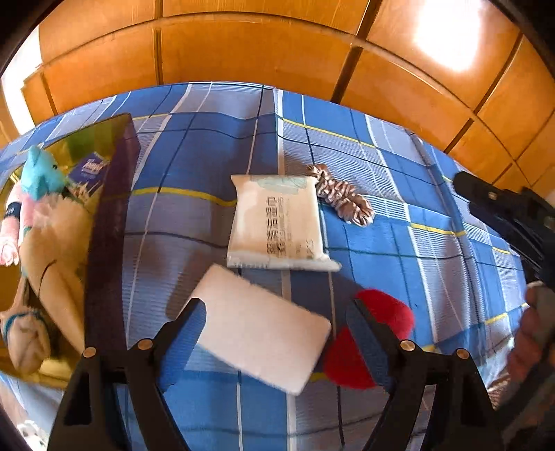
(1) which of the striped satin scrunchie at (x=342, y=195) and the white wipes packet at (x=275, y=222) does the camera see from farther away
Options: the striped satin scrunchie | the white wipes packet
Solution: the striped satin scrunchie
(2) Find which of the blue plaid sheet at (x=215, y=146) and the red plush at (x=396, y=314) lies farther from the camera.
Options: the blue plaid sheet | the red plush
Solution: the blue plaid sheet
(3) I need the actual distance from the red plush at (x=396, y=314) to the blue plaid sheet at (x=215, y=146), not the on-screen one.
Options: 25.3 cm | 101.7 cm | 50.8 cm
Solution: 25.3 cm
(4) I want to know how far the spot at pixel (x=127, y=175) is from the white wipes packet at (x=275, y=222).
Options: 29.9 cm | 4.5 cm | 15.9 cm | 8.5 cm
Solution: 15.9 cm
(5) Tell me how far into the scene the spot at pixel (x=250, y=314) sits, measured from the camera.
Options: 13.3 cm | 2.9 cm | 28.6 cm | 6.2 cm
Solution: 13.3 cm
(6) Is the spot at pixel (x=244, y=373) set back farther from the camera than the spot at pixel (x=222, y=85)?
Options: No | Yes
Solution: No
